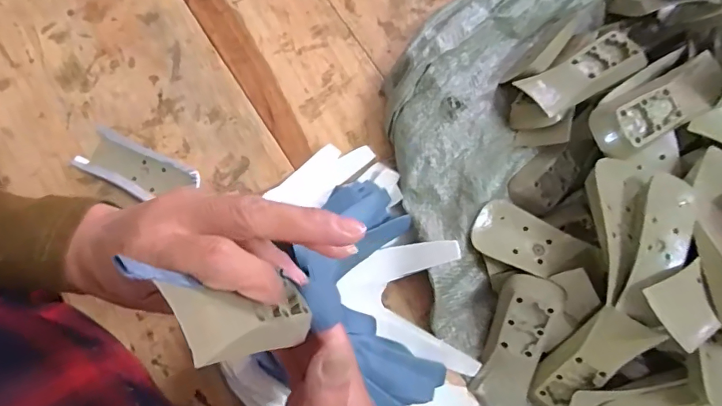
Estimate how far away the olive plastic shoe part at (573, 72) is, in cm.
36.6
